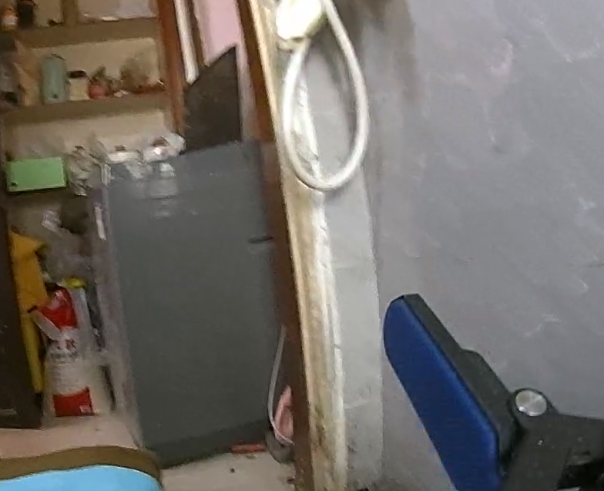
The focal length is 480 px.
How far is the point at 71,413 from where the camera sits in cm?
150.2

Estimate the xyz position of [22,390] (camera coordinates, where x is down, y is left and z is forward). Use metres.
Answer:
(0.545, 0.919, 1.384)

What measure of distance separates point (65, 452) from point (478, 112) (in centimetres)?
63.6

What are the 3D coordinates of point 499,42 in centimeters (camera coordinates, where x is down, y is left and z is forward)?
(-25.0, -28.0, 55.5)

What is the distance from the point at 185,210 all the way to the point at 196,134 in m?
0.490

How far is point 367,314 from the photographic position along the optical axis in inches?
37.49

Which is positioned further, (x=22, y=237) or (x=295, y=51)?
(x=22, y=237)

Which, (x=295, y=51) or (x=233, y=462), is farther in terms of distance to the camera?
(x=233, y=462)

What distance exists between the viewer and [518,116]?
562mm

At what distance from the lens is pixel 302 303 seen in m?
0.938

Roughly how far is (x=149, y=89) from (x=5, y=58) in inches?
27.19

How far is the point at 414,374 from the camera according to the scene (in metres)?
0.106

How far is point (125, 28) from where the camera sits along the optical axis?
1909mm

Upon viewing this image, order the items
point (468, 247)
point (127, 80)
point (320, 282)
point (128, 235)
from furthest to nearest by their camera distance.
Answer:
1. point (127, 80)
2. point (128, 235)
3. point (320, 282)
4. point (468, 247)

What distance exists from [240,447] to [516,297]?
93.1 cm

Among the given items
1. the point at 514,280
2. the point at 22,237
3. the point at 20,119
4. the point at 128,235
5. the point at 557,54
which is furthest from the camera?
the point at 20,119

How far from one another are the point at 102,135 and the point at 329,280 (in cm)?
149.3

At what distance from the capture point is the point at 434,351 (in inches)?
3.89

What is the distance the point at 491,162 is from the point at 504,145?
35 millimetres

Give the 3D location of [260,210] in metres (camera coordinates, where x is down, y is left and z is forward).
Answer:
(-0.095, 0.111, 1.263)

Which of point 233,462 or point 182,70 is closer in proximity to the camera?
point 233,462

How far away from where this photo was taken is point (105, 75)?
1.918 m

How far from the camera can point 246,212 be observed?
1247mm
